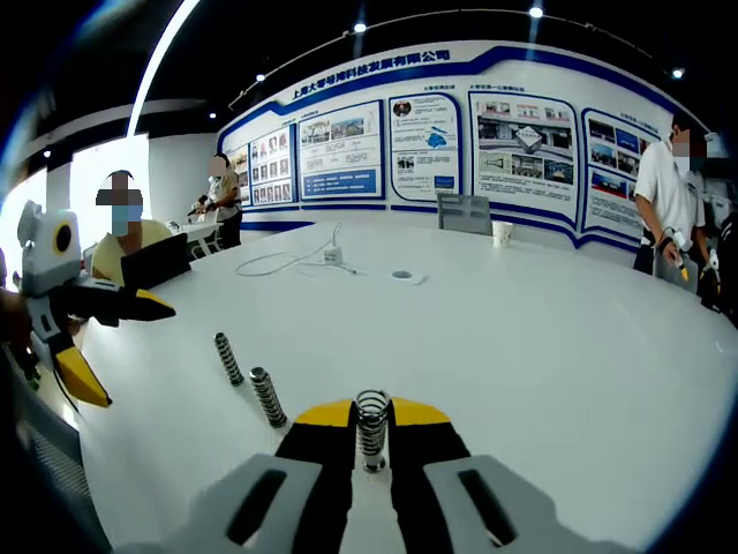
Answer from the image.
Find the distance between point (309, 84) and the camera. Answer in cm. 212.4
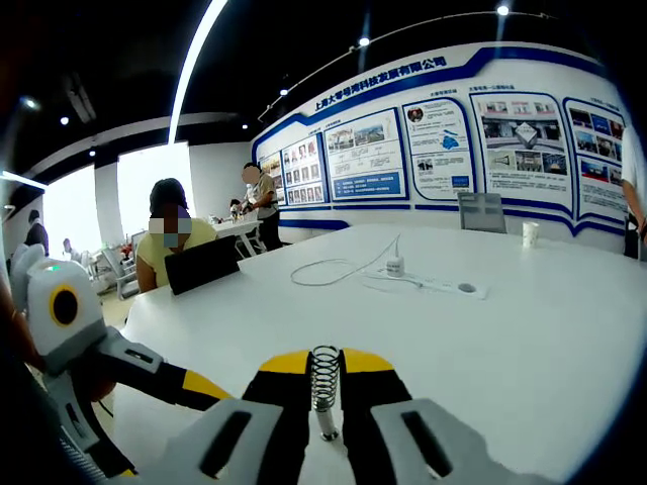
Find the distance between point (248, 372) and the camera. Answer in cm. 22.4
